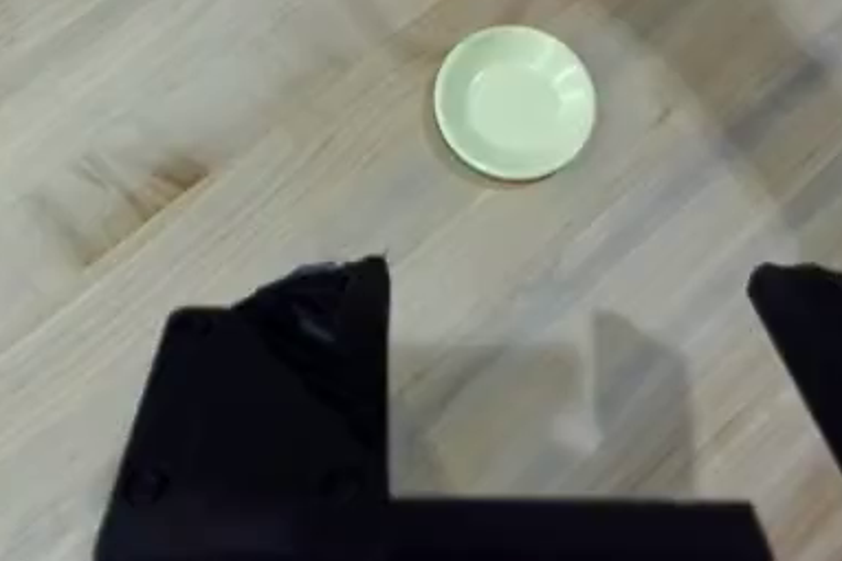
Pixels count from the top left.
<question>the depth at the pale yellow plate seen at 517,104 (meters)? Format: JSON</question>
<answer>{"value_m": 0.398}</answer>
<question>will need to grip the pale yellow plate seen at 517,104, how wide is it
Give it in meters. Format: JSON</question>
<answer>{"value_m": 0.078}</answer>
